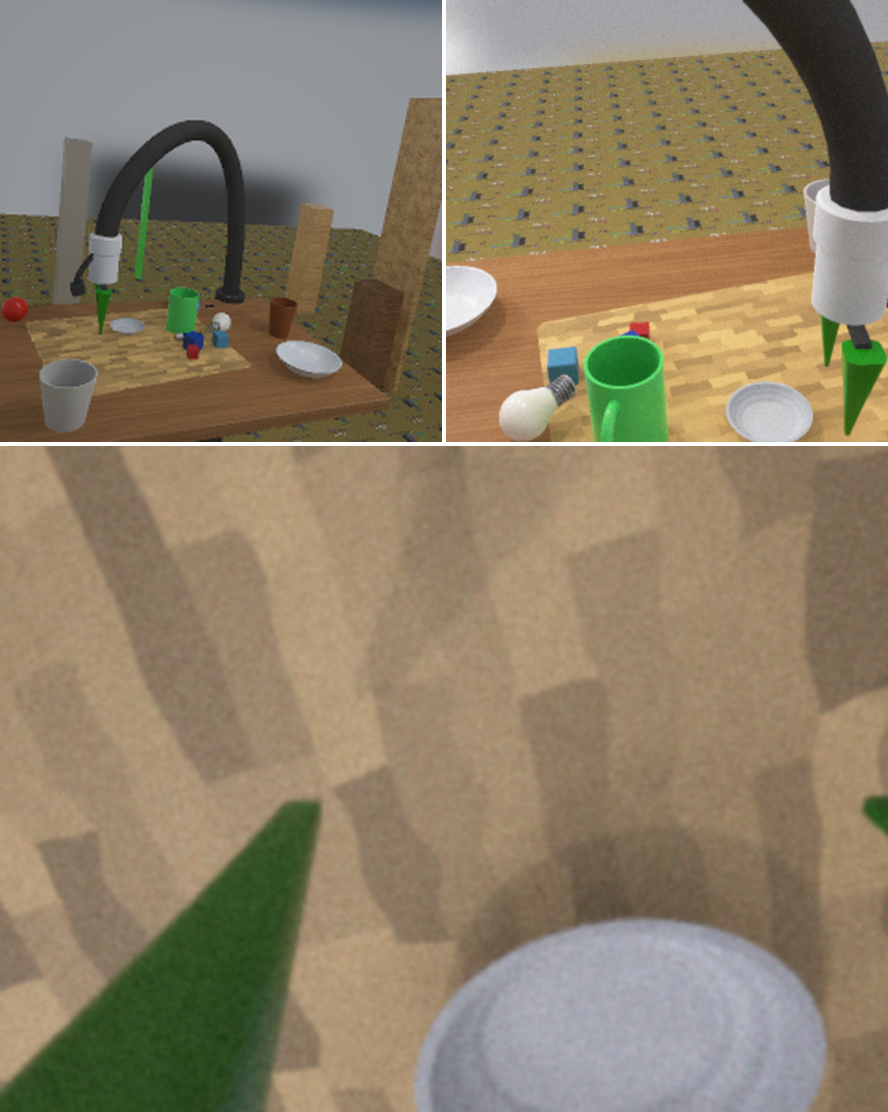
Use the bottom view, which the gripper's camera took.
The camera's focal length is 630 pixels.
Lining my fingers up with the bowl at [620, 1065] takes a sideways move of 19 millimetres to the right.
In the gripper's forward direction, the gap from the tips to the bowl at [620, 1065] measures 17 millimetres.
